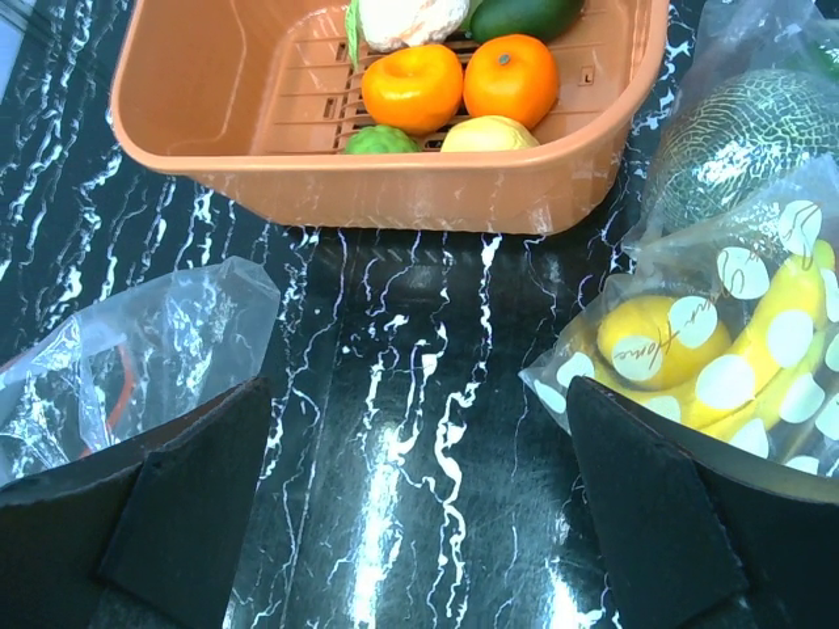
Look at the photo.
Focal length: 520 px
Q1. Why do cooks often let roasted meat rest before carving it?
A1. Resting helps the meat hold on to its juices when it is cut.

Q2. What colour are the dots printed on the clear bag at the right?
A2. The dots on the bag are white.

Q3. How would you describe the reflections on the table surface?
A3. Bright, glossy glare

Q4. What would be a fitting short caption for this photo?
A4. Gripper over bagged and loose produce

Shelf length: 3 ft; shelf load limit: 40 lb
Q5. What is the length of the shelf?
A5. 3 ft

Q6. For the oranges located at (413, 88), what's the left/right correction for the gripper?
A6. 0.2 in to the left

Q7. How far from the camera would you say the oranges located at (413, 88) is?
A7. around 16.1 in

